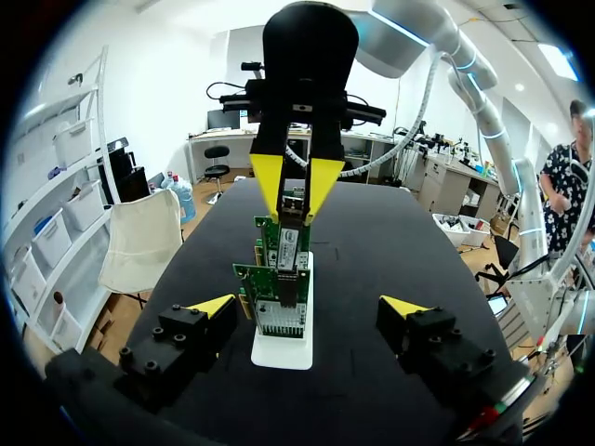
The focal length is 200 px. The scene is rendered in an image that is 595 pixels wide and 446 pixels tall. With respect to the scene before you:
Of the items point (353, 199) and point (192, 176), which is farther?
point (192, 176)

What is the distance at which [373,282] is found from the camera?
33.4 cm

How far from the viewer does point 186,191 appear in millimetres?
1665

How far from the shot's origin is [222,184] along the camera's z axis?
101.55 inches

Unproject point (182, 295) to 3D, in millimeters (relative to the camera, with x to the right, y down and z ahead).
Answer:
(-216, 120, 277)

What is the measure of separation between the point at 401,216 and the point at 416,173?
6.933 ft

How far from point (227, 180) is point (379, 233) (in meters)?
2.712

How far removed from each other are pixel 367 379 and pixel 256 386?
5.61 inches

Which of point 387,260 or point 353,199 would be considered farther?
point 353,199

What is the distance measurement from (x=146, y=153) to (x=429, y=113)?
3.885 m

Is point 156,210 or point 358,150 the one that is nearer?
point 156,210

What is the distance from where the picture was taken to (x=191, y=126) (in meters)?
2.266

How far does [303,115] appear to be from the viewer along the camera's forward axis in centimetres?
15.8

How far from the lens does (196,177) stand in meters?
2.630

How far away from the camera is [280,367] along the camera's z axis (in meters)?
0.201

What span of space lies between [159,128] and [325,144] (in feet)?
8.446

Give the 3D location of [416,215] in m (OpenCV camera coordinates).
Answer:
(0.352, -0.039, 0.552)

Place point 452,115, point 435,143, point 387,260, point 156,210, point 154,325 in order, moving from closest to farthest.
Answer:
point 154,325, point 387,260, point 156,210, point 435,143, point 452,115

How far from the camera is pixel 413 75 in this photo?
2008 mm

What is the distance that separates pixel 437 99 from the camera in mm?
2056

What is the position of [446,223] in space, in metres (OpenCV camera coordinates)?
(1.417, -0.039, 1.609)

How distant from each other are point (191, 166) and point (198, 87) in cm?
129.5

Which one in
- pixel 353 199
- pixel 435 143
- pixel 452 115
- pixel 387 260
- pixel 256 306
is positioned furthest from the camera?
pixel 452 115
